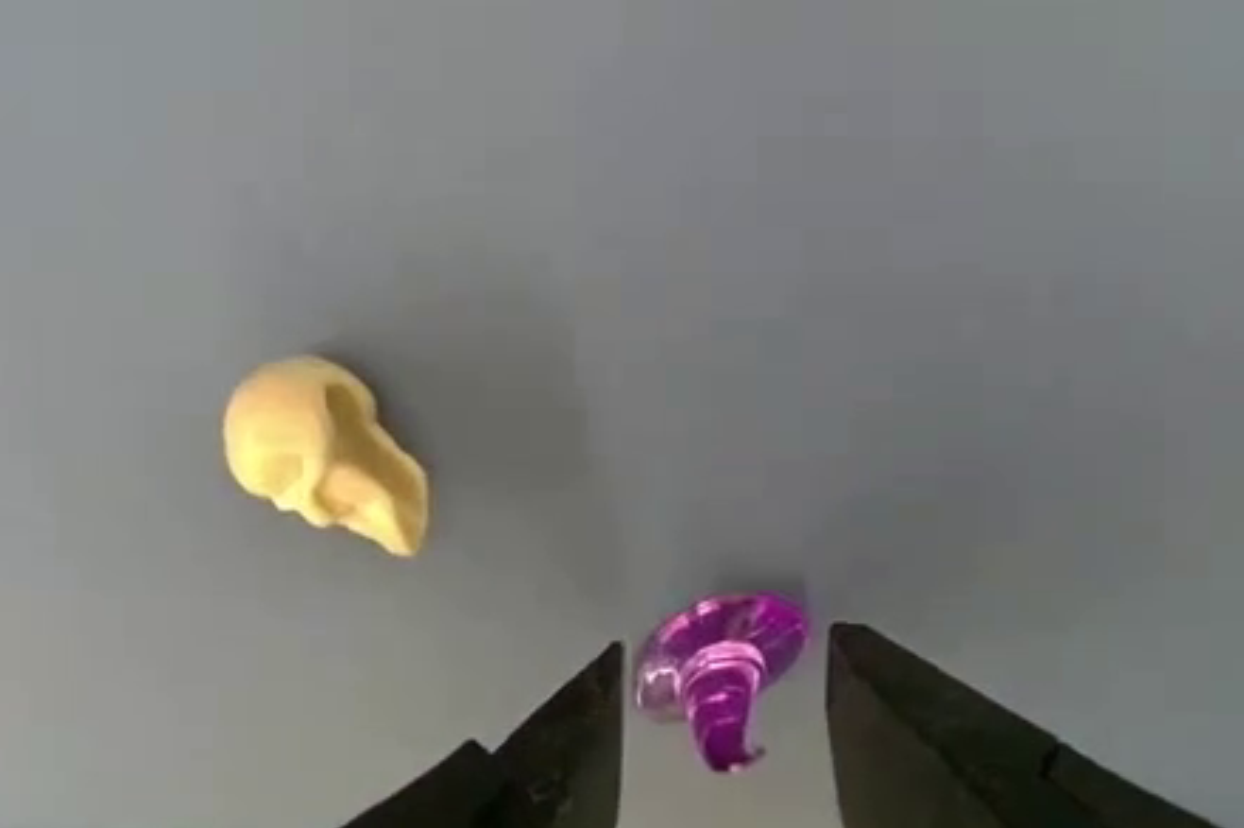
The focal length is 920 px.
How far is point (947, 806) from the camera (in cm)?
7.6
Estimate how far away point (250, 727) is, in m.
0.124
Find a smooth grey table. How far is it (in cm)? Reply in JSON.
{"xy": [993, 338], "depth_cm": 9.8}
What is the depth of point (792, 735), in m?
0.120
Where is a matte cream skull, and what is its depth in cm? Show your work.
Location: (327, 452)
Opposite edges: (228, 400), (429, 491)
Apparent span = √((429 − 228)² + (491 − 400)²) = 221 px
Real span ≈ 2.3 cm
Distance = focal length × real span / apparent span = 920 × 2.3 / 221 = 9.6 cm
